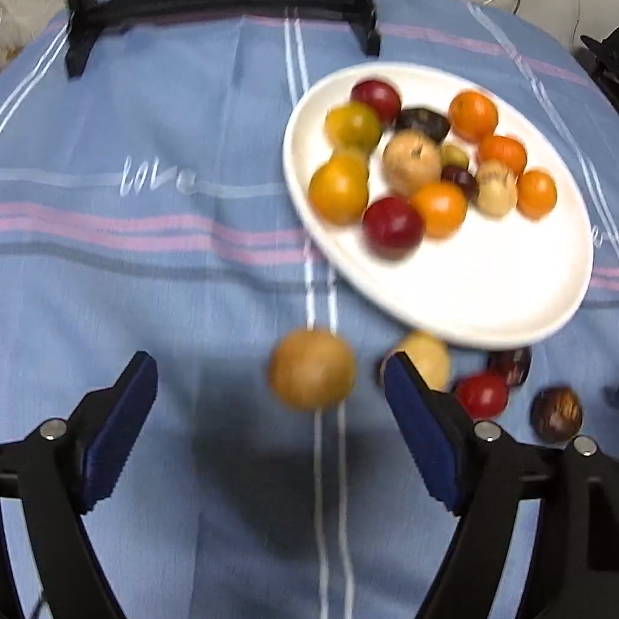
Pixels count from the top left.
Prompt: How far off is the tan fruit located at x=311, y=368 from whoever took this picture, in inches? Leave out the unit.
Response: 6.7

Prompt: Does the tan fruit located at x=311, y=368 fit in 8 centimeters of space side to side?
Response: yep

